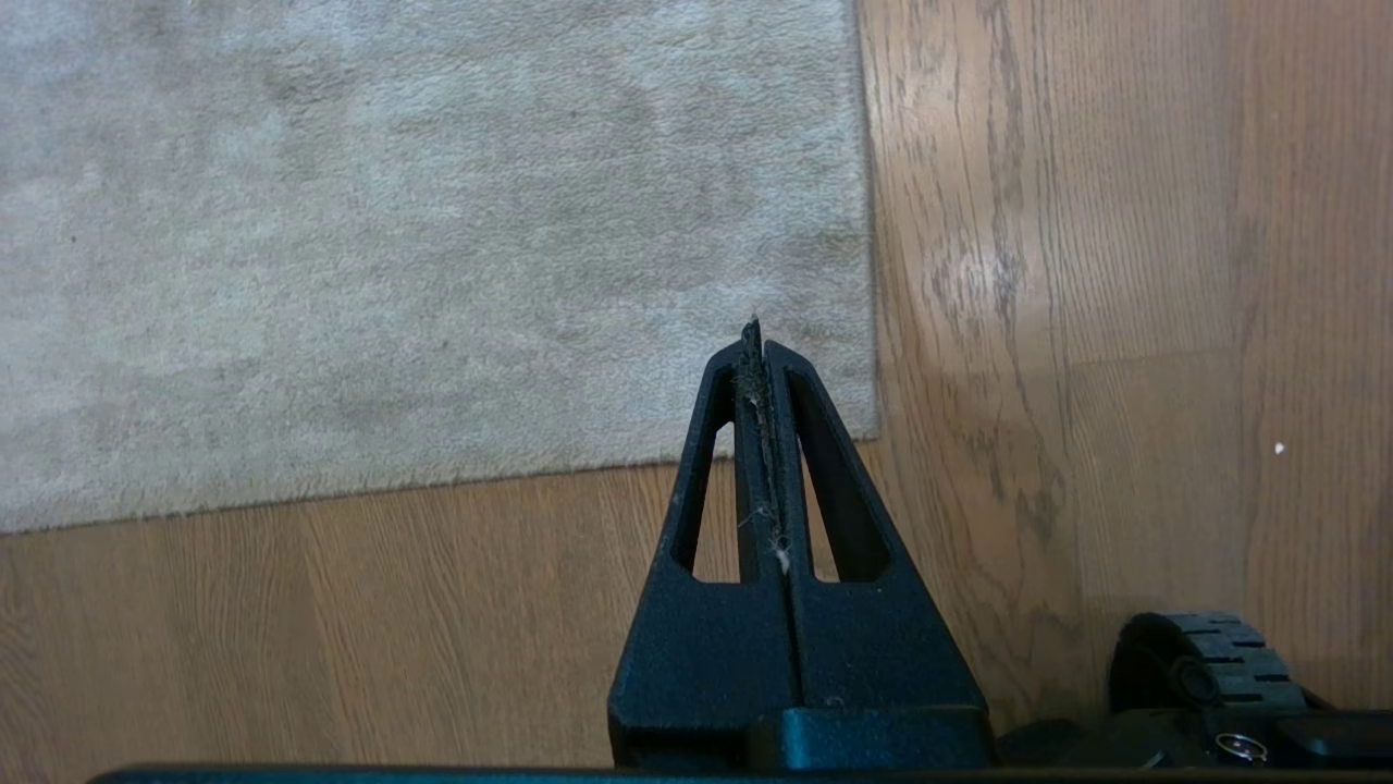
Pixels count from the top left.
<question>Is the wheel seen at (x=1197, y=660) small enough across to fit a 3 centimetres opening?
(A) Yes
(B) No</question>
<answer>B</answer>
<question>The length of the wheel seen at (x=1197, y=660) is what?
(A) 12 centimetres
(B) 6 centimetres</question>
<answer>A</answer>
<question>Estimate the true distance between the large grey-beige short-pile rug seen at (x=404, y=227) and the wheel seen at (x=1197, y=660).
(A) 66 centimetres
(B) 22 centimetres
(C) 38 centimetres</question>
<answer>A</answer>
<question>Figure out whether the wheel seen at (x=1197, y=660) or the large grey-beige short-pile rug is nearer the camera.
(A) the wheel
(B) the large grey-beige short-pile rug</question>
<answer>A</answer>
